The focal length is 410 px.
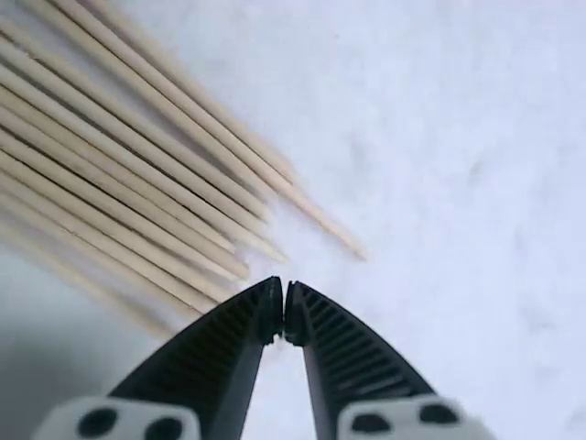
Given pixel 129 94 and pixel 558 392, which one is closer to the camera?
pixel 129 94

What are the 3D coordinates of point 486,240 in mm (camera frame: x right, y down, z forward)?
(97, 13, 203)

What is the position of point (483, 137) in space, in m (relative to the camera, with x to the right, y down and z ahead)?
(0.093, -0.036, 0.198)

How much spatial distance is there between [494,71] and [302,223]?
0.116m

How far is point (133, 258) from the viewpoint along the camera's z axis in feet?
0.551

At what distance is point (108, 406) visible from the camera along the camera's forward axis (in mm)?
75

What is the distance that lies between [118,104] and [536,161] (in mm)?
194

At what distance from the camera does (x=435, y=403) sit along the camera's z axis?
0.251ft

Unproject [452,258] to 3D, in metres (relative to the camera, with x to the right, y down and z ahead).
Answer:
(0.079, 0.021, 0.199)

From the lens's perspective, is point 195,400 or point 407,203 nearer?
point 195,400

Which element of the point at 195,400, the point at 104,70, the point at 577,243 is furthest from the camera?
the point at 577,243

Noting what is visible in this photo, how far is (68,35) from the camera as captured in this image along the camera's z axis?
0.157 metres

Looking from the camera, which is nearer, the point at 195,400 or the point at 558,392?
the point at 195,400

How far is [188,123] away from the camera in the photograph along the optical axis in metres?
0.169

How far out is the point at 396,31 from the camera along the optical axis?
0.184 metres

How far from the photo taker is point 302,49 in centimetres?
17.5

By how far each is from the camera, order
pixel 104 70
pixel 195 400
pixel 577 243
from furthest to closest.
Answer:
pixel 577 243, pixel 104 70, pixel 195 400

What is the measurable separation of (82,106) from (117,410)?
0.406ft

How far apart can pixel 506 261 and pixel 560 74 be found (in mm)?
96

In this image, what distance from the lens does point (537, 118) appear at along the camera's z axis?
20.5 centimetres

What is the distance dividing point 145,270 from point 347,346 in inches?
4.04

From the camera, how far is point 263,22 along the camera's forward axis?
0.563 ft

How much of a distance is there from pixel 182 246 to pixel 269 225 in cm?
3.7
